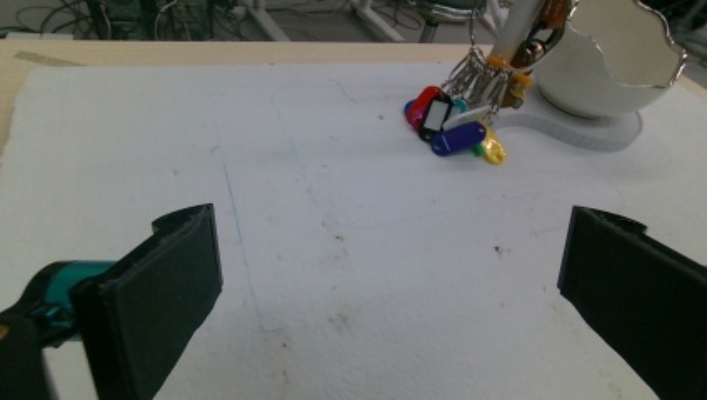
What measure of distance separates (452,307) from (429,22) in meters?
1.240

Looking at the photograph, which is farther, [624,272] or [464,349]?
[464,349]

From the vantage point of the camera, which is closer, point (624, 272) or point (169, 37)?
point (624, 272)

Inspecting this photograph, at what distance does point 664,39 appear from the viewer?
14.25 inches

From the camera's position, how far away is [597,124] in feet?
1.243

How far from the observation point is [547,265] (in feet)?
0.837

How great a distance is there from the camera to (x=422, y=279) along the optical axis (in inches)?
8.96

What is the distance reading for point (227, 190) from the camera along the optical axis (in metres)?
0.244

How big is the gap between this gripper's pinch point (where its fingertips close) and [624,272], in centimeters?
6.0

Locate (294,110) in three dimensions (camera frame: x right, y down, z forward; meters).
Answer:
(-0.050, -0.076, 0.314)

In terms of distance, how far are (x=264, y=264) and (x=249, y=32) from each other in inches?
63.98

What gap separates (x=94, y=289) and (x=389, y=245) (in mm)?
197

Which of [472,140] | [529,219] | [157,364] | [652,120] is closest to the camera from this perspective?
[157,364]

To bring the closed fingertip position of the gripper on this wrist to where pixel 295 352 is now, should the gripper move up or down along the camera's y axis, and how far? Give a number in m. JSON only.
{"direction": "down", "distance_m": 0.072}

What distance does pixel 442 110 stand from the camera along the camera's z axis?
12.78 inches

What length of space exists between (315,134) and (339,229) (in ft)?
0.317

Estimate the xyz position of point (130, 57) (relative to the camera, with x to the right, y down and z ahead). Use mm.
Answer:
(-211, -135, 342)

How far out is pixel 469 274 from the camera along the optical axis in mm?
237

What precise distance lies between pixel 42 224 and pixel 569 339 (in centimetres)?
31.7

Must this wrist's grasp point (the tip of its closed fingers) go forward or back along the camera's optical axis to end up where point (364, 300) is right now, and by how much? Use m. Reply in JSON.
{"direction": "forward", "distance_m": 0.098}

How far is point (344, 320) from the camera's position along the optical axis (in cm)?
20.0

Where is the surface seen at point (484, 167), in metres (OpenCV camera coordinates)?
(0.116, -0.027, 0.316)

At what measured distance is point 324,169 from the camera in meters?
0.275

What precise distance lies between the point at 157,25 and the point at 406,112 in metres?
1.356

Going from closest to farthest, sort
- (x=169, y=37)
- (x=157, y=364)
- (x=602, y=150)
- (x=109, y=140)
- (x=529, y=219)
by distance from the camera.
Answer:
(x=157, y=364), (x=109, y=140), (x=529, y=219), (x=602, y=150), (x=169, y=37)

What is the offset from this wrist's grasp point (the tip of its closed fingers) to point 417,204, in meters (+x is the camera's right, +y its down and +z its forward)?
(0.038, -0.003, 0.157)

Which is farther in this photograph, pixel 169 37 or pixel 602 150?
pixel 169 37
